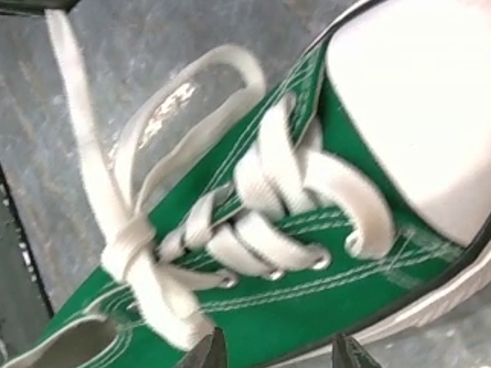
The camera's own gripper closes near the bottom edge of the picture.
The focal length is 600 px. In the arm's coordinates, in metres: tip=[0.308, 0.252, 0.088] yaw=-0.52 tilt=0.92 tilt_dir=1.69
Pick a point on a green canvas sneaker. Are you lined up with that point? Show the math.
Green canvas sneaker: pixel (353, 197)
Spot straight below the gripper: (376, 312)
Offset right in the image ≈ 0.004 m
Offset up in the image ≈ 0.037 m
Image right, in the arm's axes = (cos(yaw), sin(yaw)) = (cos(-0.52), sin(-0.52)) = (0.868, -0.497)
Image up, in the arm's axes = (-sin(yaw), cos(yaw)) = (0.497, 0.868)
Move = offset right × image right + offset up × image up = 0.004 × (0.868, -0.497) + 0.037 × (0.497, 0.868) = (0.022, 0.030) m
Goal = tip + move = (0.308, 0.252) + (0.022, 0.030) = (0.330, 0.282) m
Length of the move = √(0.022² + 0.030²) = 0.037 m
Lined up (within 0.02 m)? 0.037 ≥ 0.02, so no
